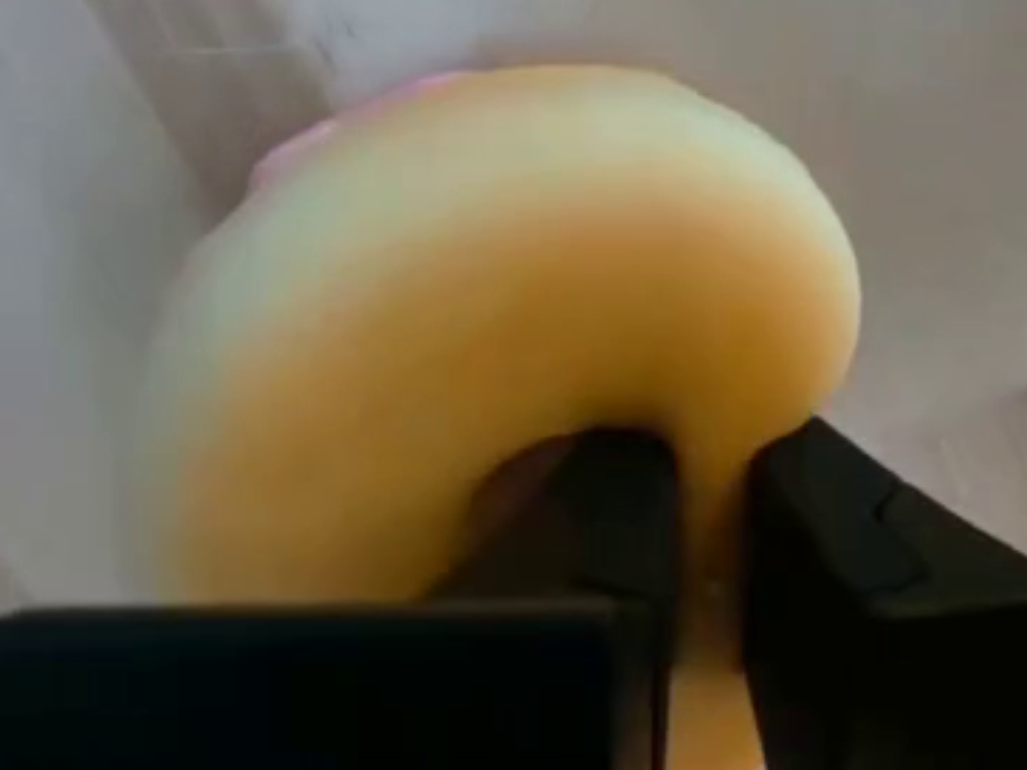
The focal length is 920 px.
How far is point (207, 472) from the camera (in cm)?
8.6
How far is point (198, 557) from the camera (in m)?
0.088
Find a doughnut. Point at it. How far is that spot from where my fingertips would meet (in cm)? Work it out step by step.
Where the fingertips would meet: at (715, 416), depth ≈ 10.9 cm
Doughnut: at (545, 258), depth ≈ 8.1 cm
Forward = object depth − fingertip depth = 8.1 − 10.9 = -2.8 cm
Right of the fingertips ≈ -1.8 cm
Down from the fingertips ≈ -1.9 cm
Straight-line distance = √(forward² + right² + down²) = √((-2.8)² + (-1.8)² + (-1.9)²) = 3.8 cm
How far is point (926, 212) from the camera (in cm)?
11.6
